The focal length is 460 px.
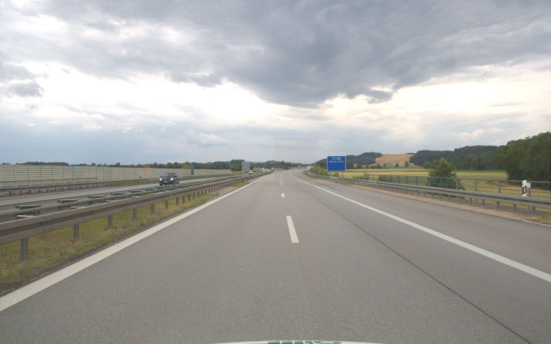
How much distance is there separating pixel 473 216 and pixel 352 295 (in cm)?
1266

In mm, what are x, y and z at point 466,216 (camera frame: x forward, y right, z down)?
(16863, 6777, 1649)

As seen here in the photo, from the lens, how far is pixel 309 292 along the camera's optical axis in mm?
5984

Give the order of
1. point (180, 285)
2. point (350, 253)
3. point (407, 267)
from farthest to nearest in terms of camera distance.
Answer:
point (350, 253) → point (407, 267) → point (180, 285)

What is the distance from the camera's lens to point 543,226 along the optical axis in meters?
13.9

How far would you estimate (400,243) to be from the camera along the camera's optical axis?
10075mm

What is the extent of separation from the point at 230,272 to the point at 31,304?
2.69 metres

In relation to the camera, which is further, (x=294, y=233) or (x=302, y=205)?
(x=302, y=205)

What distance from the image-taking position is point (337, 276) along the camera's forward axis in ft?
22.6

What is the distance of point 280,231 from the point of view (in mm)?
11935

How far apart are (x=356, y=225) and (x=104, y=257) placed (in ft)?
25.4

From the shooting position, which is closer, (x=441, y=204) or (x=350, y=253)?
(x=350, y=253)

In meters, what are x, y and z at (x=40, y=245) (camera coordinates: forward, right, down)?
(8.88, -4.59, 1.40)

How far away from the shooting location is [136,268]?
24.1 ft

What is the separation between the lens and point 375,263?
25.7ft

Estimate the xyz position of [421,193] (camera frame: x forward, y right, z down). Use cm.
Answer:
(3076, 938, 157)

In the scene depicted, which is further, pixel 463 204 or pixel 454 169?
pixel 454 169

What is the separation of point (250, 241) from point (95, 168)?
4472 centimetres

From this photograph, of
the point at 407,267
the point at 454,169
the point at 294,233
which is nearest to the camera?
the point at 407,267

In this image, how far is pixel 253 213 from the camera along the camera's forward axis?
16729 mm

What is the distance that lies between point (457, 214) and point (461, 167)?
2711cm

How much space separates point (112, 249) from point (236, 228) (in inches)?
155

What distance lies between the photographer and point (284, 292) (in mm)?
5946
